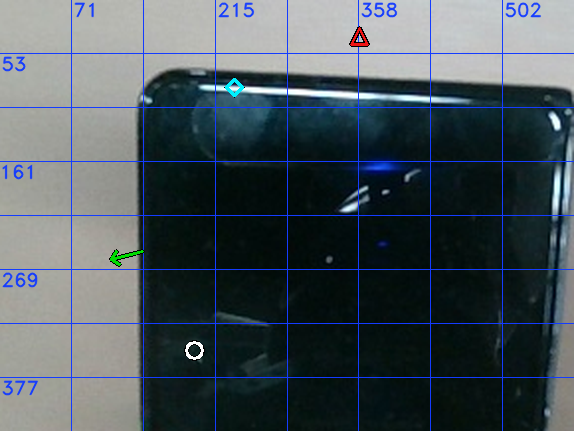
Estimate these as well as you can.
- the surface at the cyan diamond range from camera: 12 cm
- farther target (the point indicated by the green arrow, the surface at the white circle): the point indicated by the green arrow
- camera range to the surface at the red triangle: 20 cm
